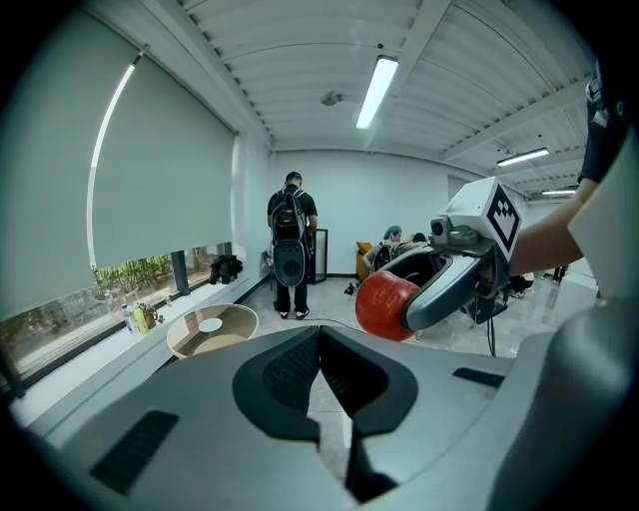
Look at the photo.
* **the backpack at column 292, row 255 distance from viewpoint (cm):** 161.3
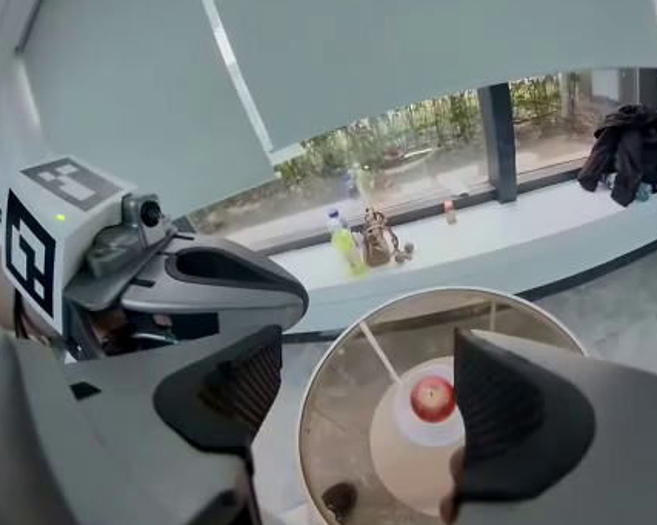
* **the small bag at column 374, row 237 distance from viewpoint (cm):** 80.3
